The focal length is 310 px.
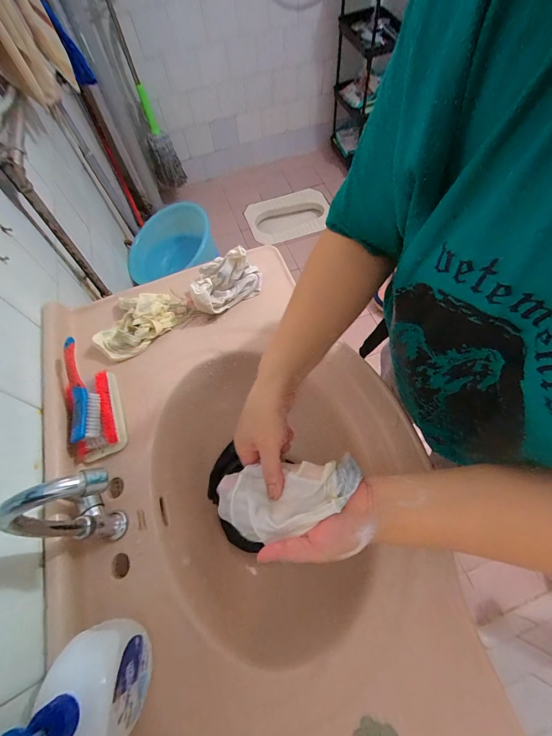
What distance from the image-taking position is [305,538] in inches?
11.67

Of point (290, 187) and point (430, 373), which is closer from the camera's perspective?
point (430, 373)

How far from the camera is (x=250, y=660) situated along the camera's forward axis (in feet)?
1.134

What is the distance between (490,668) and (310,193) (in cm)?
186.9

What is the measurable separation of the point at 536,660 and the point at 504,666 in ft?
0.220

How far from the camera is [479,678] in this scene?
0.316 metres

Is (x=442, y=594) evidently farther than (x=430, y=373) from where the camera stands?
Yes

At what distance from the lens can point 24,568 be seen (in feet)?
1.115

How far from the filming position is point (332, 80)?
1.750 meters

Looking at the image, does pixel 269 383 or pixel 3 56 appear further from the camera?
pixel 3 56

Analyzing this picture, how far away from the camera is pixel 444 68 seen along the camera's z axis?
0.184 m

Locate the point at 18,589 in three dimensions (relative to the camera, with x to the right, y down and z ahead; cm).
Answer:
(-26.9, 23.1, 32.6)

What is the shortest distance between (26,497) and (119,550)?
0.214m

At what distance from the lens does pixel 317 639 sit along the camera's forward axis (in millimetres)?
348

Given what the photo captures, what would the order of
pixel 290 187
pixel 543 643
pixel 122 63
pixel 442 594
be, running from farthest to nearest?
1. pixel 290 187
2. pixel 122 63
3. pixel 543 643
4. pixel 442 594

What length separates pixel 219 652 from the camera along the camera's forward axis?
0.351m

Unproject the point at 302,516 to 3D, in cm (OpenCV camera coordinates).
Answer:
(2.6, 14.5, 30.5)

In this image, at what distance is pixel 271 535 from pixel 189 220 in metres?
1.123

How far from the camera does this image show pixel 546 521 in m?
0.243

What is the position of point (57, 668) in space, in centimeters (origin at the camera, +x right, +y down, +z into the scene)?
(-19.8, 27.1, 28.2)

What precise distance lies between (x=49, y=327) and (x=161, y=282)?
196 millimetres

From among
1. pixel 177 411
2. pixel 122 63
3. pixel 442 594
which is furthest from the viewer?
pixel 122 63

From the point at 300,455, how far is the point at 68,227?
38.42 inches
